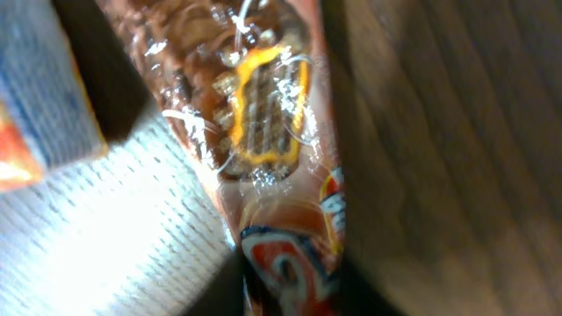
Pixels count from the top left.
Q: Depth of the shiny brown plastic snack packet at pixel (263, 114) from the viewer in centimeters?
A: 6.6 cm.
Q: Camera-to-point at (245, 42) range in centimeters?
A: 6.3 cm.
Q: Distance of the point at (363, 31) from the lens in centimeters?
A: 8.2 cm.
Q: Does the point at (242, 157) appear deeper in the image than the point at (356, 127)? Answer yes or no.
A: No.
Q: Is the point at (399, 269) located more distant from the camera compared to the point at (335, 240)? Answer yes or no.
A: Yes.
Q: Depth to the point at (26, 97), please. Answer in centimeters.
A: 6.0 cm.
Q: The point at (356, 127) and the shiny brown plastic snack packet at pixel (263, 114): distance in centimeters?
A: 3.6 cm.
